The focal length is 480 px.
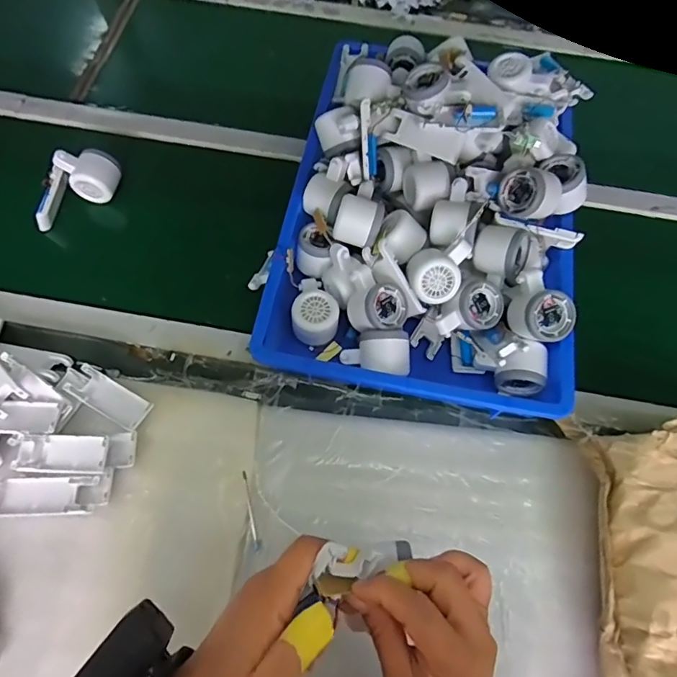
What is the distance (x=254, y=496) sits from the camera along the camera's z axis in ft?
1.76

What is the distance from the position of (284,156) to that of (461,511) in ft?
1.90

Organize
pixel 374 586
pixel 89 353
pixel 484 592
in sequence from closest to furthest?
pixel 374 586 < pixel 484 592 < pixel 89 353

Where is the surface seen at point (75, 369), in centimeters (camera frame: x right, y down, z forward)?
(-31.7, 3.8, 57.9)

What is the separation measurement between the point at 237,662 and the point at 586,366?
593 mm

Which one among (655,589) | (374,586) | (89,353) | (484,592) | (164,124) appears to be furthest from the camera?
(164,124)

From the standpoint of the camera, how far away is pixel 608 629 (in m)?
0.46

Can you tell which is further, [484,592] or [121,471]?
[121,471]

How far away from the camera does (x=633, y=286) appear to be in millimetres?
678

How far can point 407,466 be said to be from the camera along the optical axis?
55.6 centimetres

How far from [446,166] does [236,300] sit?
426 millimetres

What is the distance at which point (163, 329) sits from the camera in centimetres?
61.5

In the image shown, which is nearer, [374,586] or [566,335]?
[374,586]

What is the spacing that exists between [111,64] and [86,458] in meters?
0.69

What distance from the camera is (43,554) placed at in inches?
20.00

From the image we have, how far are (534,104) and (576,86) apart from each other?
0.13 m

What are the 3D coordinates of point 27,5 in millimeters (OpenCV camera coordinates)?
(-643, -688, 991)

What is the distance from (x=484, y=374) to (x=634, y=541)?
22.7cm

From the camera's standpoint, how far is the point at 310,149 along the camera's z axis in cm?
65.8

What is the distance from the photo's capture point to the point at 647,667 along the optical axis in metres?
0.43

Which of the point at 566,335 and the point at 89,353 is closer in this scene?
the point at 566,335

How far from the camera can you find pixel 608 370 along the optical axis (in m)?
0.65

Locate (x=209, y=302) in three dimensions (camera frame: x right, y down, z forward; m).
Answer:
(-0.226, -0.063, 0.837)
